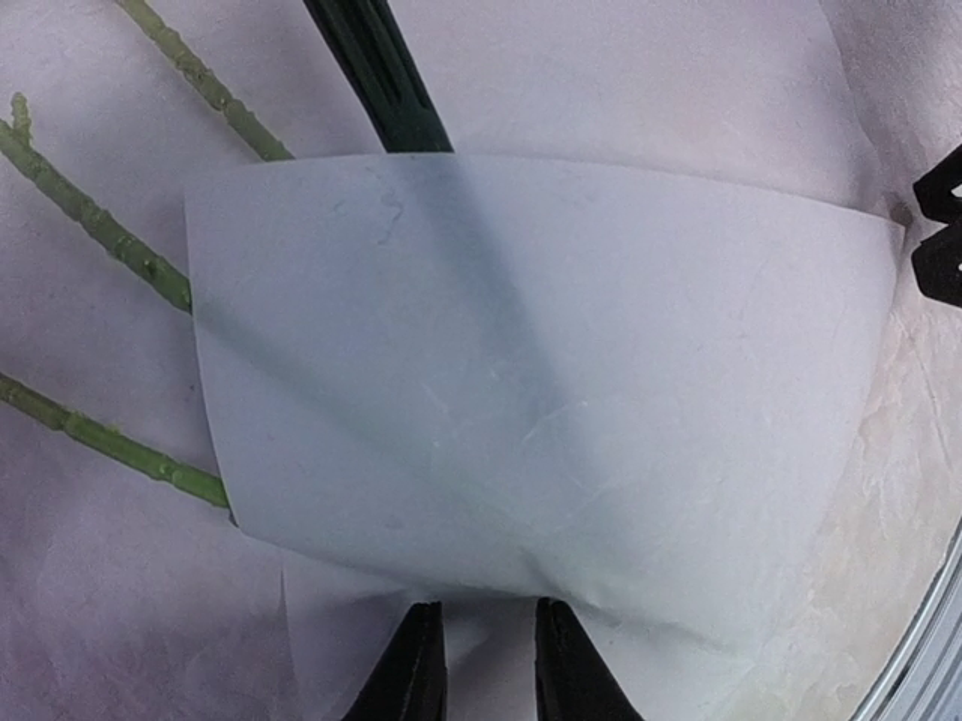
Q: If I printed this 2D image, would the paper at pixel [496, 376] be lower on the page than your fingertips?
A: No.
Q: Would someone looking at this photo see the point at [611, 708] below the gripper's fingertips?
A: Yes.
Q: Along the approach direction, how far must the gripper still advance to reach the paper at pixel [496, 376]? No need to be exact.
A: That'd be 3 cm.
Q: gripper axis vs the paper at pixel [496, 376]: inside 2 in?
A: Yes.
